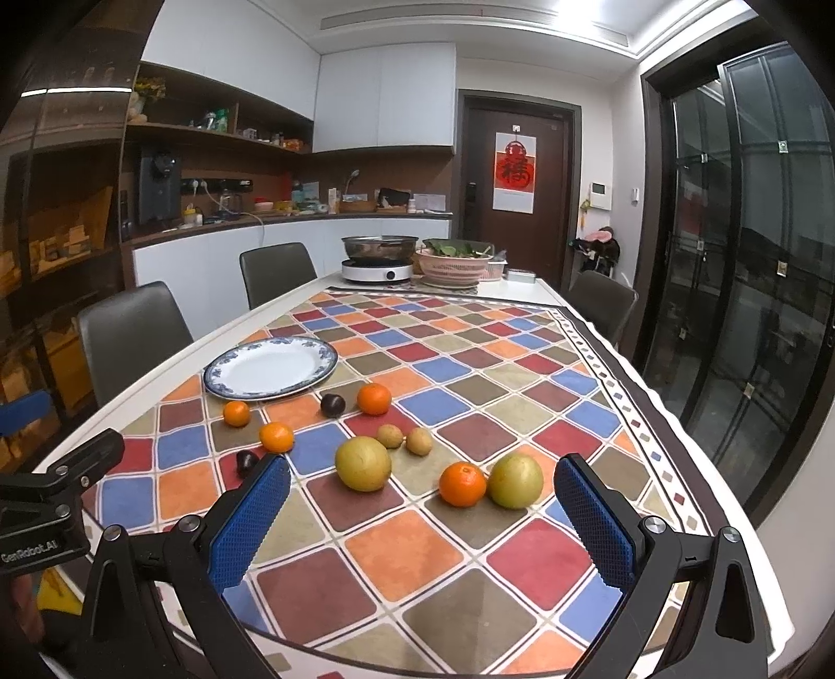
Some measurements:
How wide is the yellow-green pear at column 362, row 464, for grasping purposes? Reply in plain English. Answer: The breadth of the yellow-green pear at column 362, row 464 is about 1.9 inches.
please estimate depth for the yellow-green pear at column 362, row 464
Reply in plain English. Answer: The distance from the camera to the yellow-green pear at column 362, row 464 is 9.8 inches.
